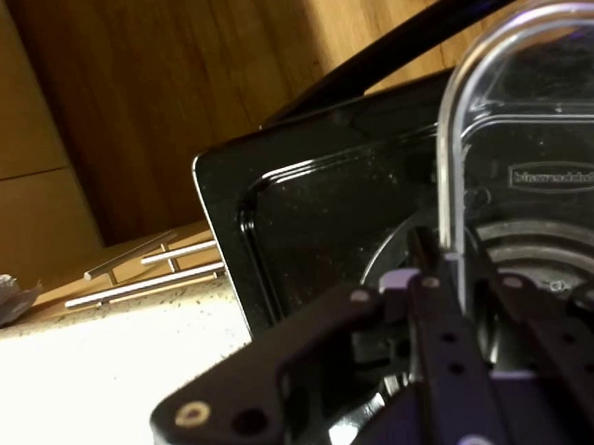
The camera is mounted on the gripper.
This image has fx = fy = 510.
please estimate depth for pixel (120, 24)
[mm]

roughly 1313 millimetres

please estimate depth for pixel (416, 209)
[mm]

roughly 250 millimetres

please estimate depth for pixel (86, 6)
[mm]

roughly 1331 millimetres

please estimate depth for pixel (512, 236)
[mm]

roughly 222 millimetres

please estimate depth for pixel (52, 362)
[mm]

roughly 434 millimetres

